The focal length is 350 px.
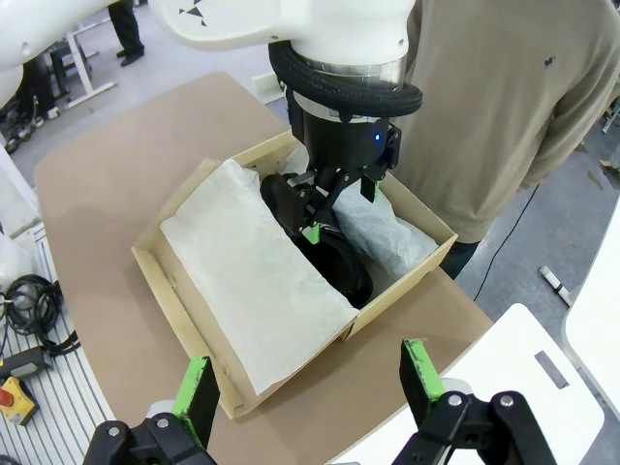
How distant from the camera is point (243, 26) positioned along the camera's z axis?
17.9 cm

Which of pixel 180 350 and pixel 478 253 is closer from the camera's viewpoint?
pixel 180 350

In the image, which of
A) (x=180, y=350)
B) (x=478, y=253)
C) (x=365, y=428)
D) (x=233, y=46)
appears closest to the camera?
(x=233, y=46)

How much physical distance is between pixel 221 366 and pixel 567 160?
8.976 feet

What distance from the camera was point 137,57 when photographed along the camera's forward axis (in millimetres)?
2517

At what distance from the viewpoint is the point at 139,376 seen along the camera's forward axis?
473 mm

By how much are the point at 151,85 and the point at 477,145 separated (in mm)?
2612

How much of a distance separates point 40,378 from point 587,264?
2457 millimetres

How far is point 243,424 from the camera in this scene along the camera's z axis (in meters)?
0.450

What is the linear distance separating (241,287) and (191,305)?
116 mm

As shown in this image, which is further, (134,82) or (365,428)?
(134,82)

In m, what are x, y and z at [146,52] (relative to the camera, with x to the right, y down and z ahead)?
(-1.519, -1.738, 2.674)

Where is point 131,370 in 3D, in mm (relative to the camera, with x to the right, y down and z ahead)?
(-283, 205, 477)

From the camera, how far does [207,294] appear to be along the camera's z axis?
0.519 metres

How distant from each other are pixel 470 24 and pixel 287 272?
44.7 centimetres

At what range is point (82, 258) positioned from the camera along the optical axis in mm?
577

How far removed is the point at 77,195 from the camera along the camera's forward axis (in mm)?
655

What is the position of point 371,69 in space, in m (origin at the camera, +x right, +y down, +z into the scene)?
(0.041, -0.115, 0.215)

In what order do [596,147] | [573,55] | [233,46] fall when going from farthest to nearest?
[596,147], [573,55], [233,46]

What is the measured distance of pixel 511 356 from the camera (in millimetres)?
410

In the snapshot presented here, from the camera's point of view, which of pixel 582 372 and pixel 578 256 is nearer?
pixel 582 372

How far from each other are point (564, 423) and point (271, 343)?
449 mm

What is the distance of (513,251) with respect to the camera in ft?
5.348
